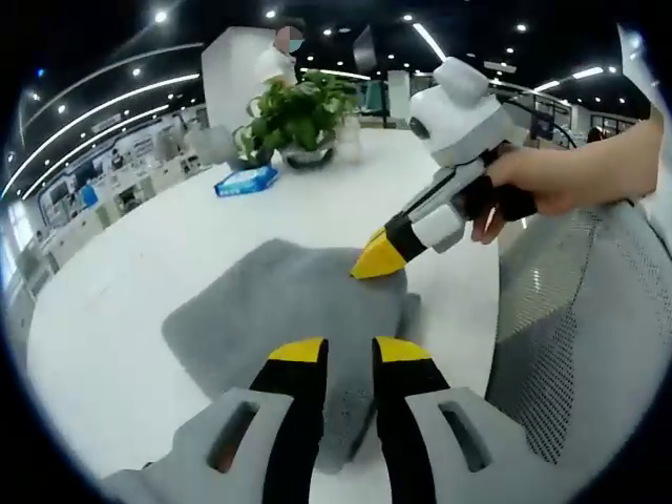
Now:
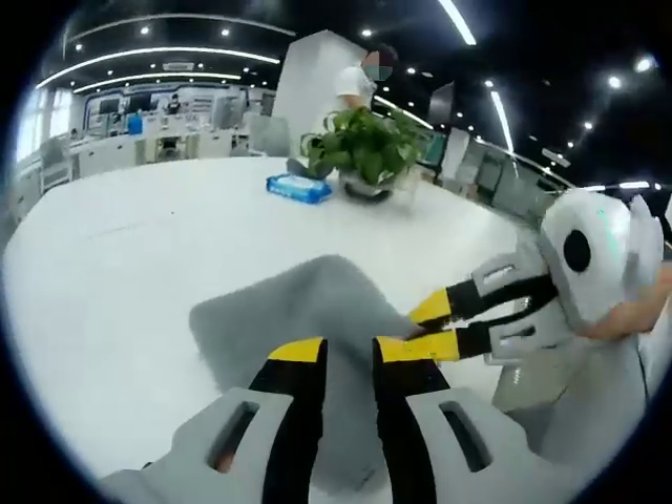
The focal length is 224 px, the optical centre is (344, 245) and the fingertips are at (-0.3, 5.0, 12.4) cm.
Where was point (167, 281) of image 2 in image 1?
[148, 315]
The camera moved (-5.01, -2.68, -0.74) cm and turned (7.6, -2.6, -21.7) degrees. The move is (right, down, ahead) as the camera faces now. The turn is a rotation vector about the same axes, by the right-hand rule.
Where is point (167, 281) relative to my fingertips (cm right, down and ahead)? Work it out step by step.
Match in image 1: (148, 315)
Lens distortion: too large to triangulate
Depth by eye ≈ 22.0 cm
Right of the camera ≈ -23.2 cm
Down from the camera ≈ 4.8 cm
Offset = (right, down, depth) − fingertips = (-23.2, 4.8, 22.0) − (-0.3, 5.0, 12.4) = (-22.9, -0.2, 9.6) cm
Between the fingers? no
